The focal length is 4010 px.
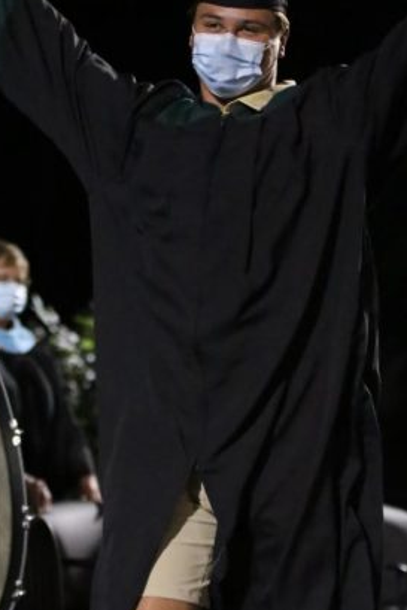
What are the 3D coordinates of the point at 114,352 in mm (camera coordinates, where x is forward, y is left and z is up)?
(7422, 165, -88)

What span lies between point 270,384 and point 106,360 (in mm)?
380

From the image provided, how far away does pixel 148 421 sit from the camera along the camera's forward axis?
7281 millimetres

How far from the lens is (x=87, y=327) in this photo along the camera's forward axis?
2309 centimetres

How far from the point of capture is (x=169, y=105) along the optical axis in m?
7.47

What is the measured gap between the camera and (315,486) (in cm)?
727

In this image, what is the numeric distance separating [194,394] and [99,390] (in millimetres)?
261

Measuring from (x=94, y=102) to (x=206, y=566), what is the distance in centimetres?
91

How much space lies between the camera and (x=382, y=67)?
7.25m

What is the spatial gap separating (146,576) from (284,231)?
26.3 inches

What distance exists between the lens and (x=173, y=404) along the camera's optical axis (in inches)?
286

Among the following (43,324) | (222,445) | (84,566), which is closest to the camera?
(222,445)

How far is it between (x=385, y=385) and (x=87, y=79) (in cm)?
3536

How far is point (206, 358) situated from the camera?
23.7 feet

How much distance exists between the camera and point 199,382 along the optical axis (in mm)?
7256

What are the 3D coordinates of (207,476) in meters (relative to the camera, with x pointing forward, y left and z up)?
(7.23, -0.01, -0.31)

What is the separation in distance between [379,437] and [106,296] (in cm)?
60

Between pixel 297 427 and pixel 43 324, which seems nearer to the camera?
pixel 297 427

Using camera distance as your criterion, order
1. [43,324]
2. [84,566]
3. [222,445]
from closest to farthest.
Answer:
[222,445]
[84,566]
[43,324]

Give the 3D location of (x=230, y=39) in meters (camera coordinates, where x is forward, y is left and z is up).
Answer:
(7.47, -0.05, 0.49)

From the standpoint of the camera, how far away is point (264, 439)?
23.7ft

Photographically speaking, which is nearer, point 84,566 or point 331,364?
point 331,364
